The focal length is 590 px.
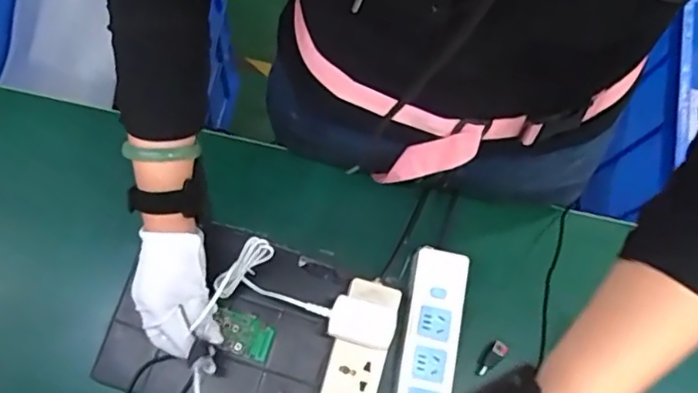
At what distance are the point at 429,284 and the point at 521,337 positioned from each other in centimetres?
12.2

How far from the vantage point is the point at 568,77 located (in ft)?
1.626

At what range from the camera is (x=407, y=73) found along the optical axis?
0.400 meters

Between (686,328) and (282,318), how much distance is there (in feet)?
1.181

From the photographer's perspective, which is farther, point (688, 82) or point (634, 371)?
point (688, 82)

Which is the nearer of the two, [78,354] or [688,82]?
[78,354]

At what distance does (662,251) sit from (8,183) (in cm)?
64.6

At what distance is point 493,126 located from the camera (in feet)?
1.676

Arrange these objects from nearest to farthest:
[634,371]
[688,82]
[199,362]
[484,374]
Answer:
[634,371]
[199,362]
[484,374]
[688,82]

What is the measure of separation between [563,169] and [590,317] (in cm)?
24.2

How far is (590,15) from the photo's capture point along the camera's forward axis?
47.5 centimetres

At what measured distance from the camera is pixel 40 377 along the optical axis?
615 millimetres

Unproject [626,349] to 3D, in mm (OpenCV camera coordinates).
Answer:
(173, 97, 385)

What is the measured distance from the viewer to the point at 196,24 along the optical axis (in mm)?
473

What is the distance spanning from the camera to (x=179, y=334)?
514 millimetres

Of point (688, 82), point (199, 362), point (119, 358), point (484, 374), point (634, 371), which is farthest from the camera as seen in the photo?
point (688, 82)

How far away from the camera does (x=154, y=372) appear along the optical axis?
57.2 cm

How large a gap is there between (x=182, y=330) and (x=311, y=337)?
0.148 meters

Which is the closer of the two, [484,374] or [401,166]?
[401,166]

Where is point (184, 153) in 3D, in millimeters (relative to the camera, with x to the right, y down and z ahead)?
(-144, -37, 509)

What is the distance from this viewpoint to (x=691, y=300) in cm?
38.3

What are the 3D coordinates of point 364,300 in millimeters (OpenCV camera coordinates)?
(14, 103, 582)

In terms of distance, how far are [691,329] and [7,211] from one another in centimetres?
65.6
